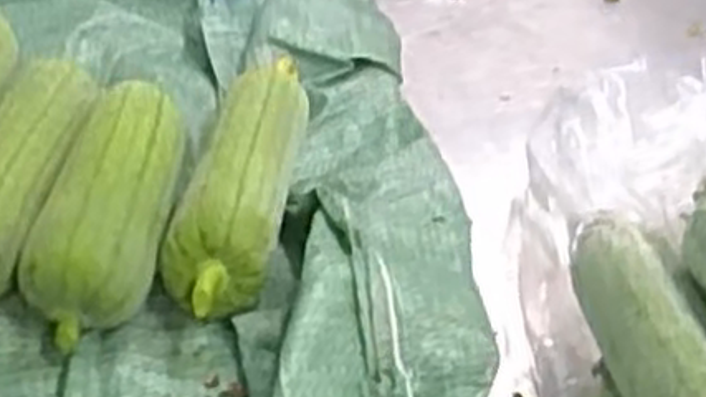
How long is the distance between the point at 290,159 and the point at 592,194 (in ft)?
0.608

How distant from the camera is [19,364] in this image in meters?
0.608

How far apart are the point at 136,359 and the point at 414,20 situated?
406 mm

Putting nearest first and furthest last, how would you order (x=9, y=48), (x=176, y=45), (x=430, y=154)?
(x=9, y=48) < (x=430, y=154) < (x=176, y=45)

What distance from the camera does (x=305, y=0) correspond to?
0.816 metres

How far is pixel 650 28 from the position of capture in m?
0.937

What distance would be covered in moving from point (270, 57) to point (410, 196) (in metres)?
0.150

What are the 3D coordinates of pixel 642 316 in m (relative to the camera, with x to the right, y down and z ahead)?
(0.134, 0.055, 0.529)

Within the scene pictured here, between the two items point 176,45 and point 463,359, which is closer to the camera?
point 463,359

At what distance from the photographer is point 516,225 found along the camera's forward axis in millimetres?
718

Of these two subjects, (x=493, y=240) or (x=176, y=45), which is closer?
(x=493, y=240)

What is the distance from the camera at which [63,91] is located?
70.9 centimetres

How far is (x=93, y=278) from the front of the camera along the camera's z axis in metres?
0.586

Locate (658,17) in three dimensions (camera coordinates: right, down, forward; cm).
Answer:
(25.2, -14.9, 94.6)

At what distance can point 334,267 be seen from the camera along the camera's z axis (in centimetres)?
59.3

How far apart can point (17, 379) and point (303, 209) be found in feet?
0.593

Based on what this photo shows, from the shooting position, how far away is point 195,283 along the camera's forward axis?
1.973ft

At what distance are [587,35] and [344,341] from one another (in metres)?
0.450

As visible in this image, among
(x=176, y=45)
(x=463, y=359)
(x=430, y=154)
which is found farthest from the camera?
(x=176, y=45)

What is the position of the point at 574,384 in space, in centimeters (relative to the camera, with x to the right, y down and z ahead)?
(10.9, 9.1, 56.1)

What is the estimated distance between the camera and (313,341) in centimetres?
56.3

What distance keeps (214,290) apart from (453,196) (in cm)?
18.4
